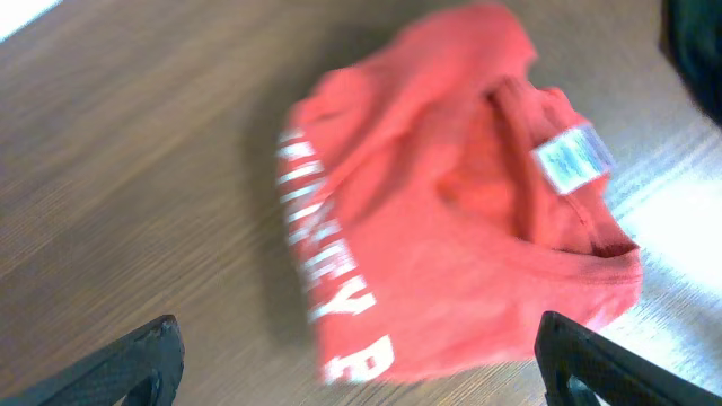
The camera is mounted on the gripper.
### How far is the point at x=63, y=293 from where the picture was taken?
27.3 cm

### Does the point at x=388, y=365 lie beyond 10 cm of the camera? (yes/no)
Yes

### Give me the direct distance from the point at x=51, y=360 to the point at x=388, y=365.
25.3 cm

